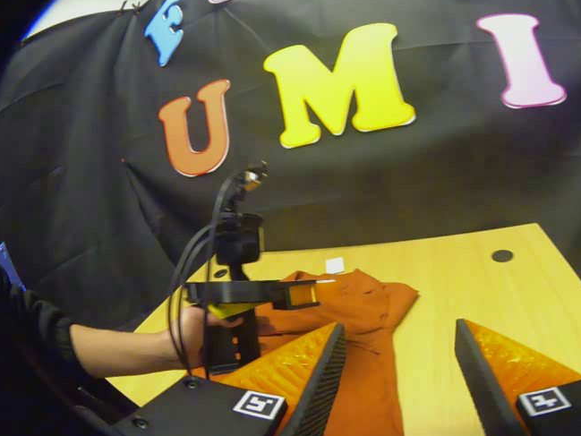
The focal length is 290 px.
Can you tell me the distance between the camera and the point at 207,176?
895mm

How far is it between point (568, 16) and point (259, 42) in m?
0.846

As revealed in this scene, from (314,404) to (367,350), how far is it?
0.405 meters

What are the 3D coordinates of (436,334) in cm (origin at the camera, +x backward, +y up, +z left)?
(-40.3, -23.0, -22.6)

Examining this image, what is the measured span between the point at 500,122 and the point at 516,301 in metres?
0.464

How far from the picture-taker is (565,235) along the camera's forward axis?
52.7 cm

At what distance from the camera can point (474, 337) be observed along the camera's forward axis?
0.337 feet

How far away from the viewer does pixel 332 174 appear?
0.730 m

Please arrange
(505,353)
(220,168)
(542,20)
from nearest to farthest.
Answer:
(505,353) → (542,20) → (220,168)

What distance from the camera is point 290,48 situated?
24.99 inches

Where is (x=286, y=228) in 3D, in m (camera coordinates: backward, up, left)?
(-0.892, -0.037, 0.012)

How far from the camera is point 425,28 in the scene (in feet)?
1.594

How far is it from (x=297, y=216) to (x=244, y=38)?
0.613 metres

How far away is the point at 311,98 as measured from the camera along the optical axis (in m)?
0.663

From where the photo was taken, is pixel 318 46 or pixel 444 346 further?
pixel 318 46

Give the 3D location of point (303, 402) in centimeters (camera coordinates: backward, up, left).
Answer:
(-8.2, -7.2, 0.3)

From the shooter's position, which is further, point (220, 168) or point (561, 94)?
point (220, 168)

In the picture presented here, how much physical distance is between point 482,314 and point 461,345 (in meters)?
0.392

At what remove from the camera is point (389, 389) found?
0.336 meters

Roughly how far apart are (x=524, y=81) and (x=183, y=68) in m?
0.981

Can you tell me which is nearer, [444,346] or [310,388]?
[310,388]

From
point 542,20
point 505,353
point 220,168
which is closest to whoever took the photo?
point 505,353

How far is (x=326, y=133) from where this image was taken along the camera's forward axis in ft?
2.251
